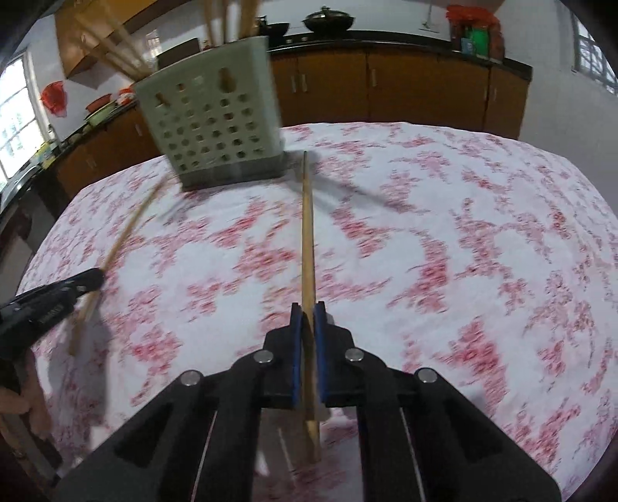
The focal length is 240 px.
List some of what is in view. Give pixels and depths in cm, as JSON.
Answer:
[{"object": "pale green perforated utensil holder", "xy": [216, 124], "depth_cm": 18.7}]

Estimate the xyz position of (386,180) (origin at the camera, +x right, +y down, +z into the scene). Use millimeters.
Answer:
(76, -69, 212)

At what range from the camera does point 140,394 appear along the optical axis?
104mm

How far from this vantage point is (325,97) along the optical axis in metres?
1.12

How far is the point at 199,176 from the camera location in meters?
0.23

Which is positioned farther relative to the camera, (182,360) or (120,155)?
(120,155)

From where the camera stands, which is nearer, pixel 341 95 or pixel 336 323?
pixel 336 323

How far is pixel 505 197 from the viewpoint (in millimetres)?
181

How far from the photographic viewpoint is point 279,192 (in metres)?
0.22

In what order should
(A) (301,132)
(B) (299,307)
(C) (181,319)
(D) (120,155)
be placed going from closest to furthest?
(B) (299,307) < (C) (181,319) < (A) (301,132) < (D) (120,155)

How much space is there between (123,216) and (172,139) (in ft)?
0.44

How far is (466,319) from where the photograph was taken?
0.12 m

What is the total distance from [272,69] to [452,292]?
1.37m

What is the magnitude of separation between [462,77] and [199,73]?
1514 millimetres

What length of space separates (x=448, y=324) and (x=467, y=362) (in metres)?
0.03

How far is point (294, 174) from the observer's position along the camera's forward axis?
0.765ft

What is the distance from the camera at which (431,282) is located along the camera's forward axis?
0.444ft

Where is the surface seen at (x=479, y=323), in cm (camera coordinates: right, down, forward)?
(10.4, 4.3, 11.0)
